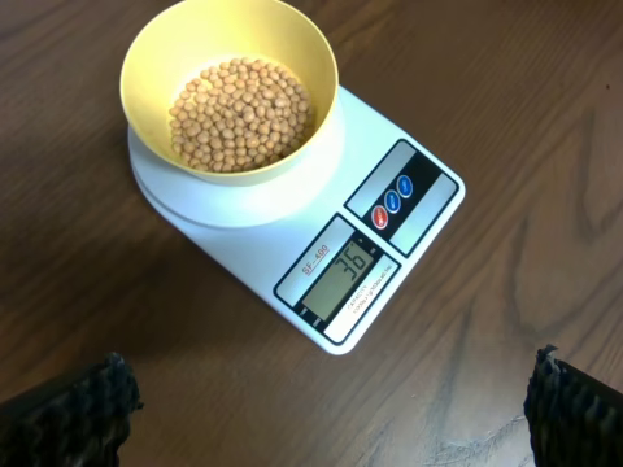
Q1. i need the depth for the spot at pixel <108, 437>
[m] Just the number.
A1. 0.092

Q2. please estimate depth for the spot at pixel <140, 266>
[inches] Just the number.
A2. 11.5

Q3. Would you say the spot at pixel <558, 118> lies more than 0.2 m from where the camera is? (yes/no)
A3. yes

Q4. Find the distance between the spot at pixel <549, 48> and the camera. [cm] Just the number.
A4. 34.6

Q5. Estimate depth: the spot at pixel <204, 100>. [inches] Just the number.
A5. 10.7

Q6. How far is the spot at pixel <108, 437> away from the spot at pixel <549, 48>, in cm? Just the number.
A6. 40.7

